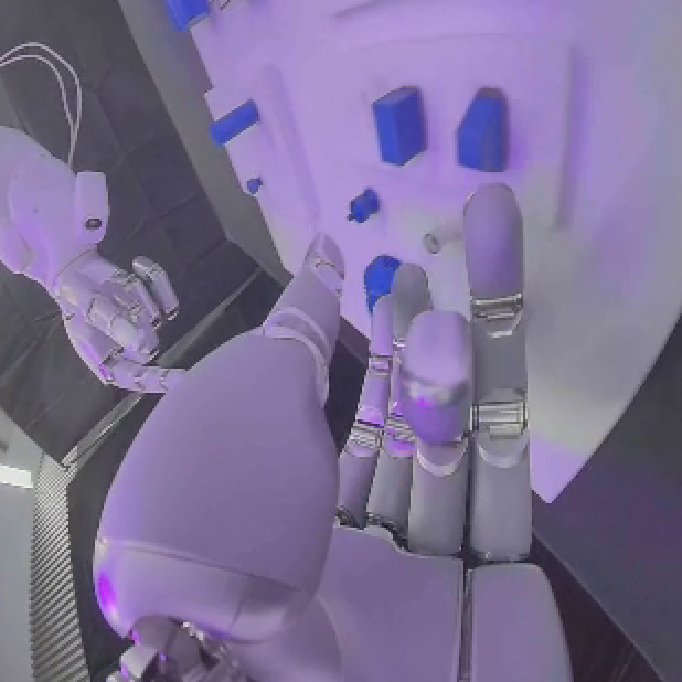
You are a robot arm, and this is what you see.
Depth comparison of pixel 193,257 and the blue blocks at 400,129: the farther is pixel 193,257.
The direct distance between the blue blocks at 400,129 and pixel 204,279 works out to 130.6 centimeters.
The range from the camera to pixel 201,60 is 26.1 centimeters.
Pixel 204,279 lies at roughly 124.3 centimeters from the camera.
